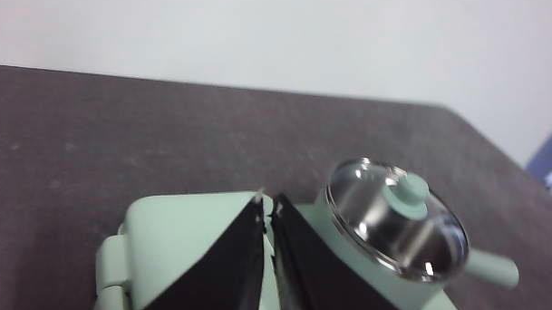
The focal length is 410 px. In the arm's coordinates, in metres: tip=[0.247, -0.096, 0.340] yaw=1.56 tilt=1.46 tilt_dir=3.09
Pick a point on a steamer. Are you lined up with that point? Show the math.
Steamer: pixel (402, 250)
Going straight down, the gripper lands: below the image
Gap right in the image ≈ 0.191 m
Gap up in the image ≈ 0.202 m
Image right, in the arm's axes = (cos(yaw), sin(yaw)) = (cos(1.56), sin(1.56)) = (0.011, 1.000)
Image up, in the arm's axes = (-sin(yaw), cos(yaw)) = (-1.000, 0.011)
Move = gap right × image right + gap up × image up = 0.191 × (0.011, 1.000) + 0.202 × (-1.000, 0.011) = (-0.200, 0.193) m
Target = tip + move = (0.247, -0.096) + (-0.200, 0.193) = (0.047, 0.097) m
Length of the move = √((-0.200)² + 0.193²) = 0.278 m
Lined up (within 0.02 m)? 0.278 ≥ 0.02, so no
